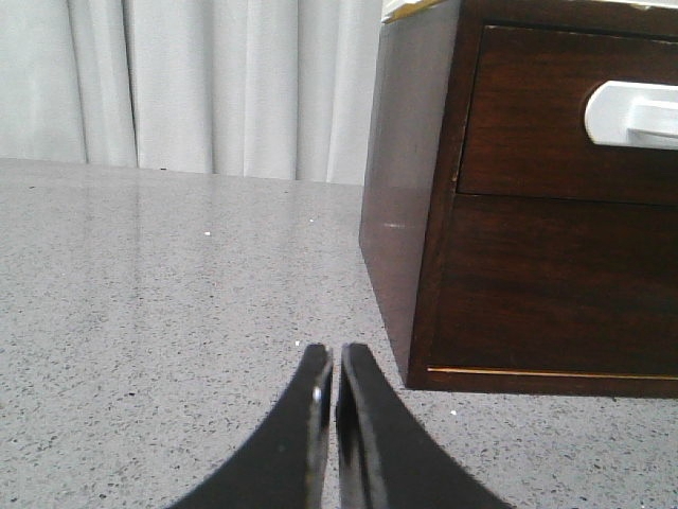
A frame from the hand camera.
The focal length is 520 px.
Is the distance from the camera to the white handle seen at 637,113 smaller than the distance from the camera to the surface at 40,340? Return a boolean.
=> True
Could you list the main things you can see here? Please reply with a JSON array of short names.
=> ["speckled grey surface", "dark brown wooden cabinet", "white handle", "white curtain", "black gripper fingers"]
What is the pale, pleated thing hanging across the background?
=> A white curtain
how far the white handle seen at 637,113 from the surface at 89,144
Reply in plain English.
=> roughly 71.5 cm
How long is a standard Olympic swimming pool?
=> A standard Olympic swimming pool is 50 metres long.
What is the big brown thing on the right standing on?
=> A speckled grey surface
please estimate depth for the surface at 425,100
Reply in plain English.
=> About 28.9 cm from the camera.
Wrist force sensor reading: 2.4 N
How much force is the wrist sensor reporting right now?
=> The wrist sensor is reporting 2.4 N.
